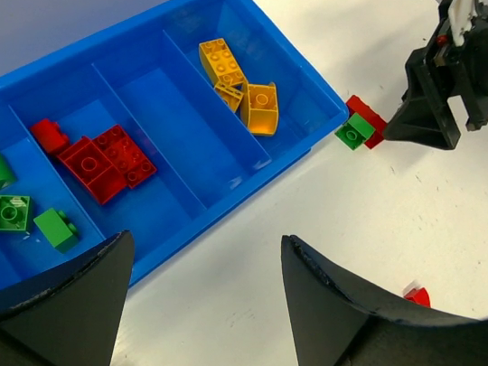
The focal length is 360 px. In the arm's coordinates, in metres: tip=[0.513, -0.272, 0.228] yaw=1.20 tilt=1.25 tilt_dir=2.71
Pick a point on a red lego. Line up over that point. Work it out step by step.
Red lego: pixel (53, 141)
Where the gripper would land: (174, 291)
Gap right in the image ~ -0.121 m
Gap up in the image ~ 0.127 m
Image right, in the arm's axes = (cos(yaw), sin(yaw)) = (cos(1.20), sin(1.20)) = (0.362, 0.932)
Image up, in the arm's axes = (-sin(yaw), cos(yaw)) = (-0.932, 0.362)
Move = gap right * image right + gap up * image up = -0.121 * (0.362, 0.932) + 0.127 * (-0.932, 0.362) = (-0.162, -0.067) m
Target = tip + move = (0.513, -0.272) + (-0.162, -0.067) = (0.351, -0.339) m
Distance to move = sqrt((-0.162)**2 + (-0.067)**2) = 0.175 m
Lined up already (within 0.02 m)? 0.175 >= 0.02, so no
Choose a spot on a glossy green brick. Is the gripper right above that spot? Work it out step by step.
Glossy green brick: pixel (357, 130)
Where the gripper would land: (174, 291)
Gap right in the image ~ 0.198 m
Gap up in the image ~ 0.185 m
Image right, in the arm's axes = (cos(yaw), sin(yaw)) = (cos(1.20), sin(1.20)) = (0.362, 0.932)
Image up, in the arm's axes = (-sin(yaw), cos(yaw)) = (-0.932, 0.362)
Move = gap right * image right + gap up * image up = 0.198 * (0.362, 0.932) + 0.185 * (-0.932, 0.362) = (-0.101, 0.252) m
Target = tip + move = (0.513, -0.272) + (-0.101, 0.252) = (0.412, -0.020) m
Distance to move = sqrt((-0.101)**2 + 0.252**2) = 0.271 m
Lined up (within 0.02 m)? 0.271 >= 0.02, so no
